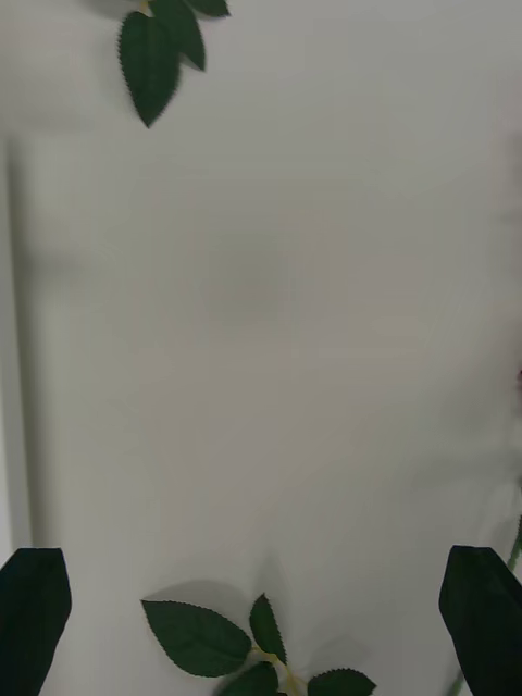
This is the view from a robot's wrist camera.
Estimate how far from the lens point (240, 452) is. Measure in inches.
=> 11.8 in
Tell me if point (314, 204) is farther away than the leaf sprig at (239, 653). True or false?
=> true
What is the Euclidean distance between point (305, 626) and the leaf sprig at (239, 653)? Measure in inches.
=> 2.0 in
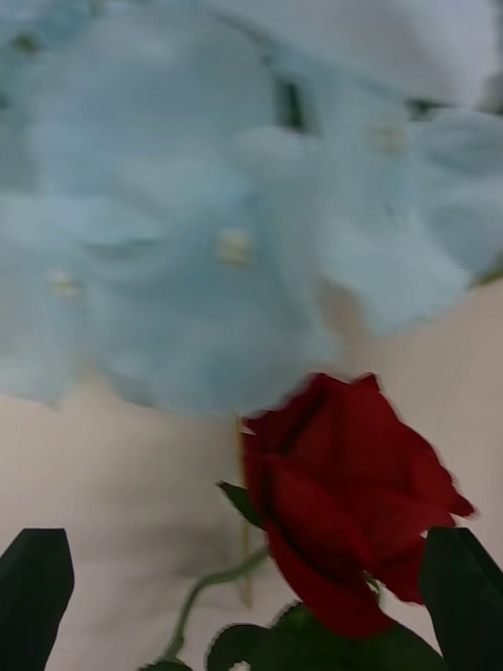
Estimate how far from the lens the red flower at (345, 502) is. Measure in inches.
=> 5.2 in
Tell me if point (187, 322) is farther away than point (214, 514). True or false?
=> false
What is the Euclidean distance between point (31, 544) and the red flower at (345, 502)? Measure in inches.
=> 3.5 in
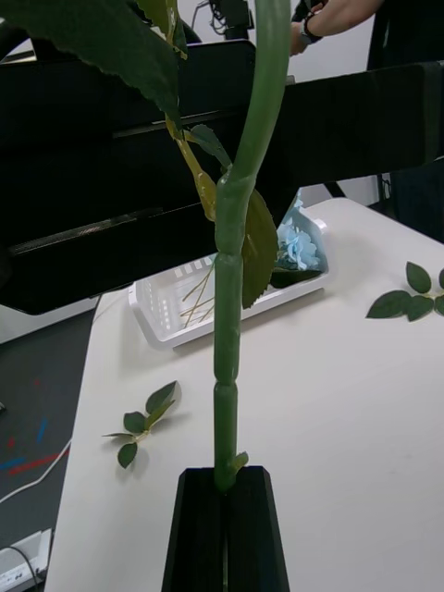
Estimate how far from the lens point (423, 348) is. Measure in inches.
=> 19.6 in
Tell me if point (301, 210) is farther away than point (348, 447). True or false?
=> true
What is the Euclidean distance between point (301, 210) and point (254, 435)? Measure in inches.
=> 17.0 in
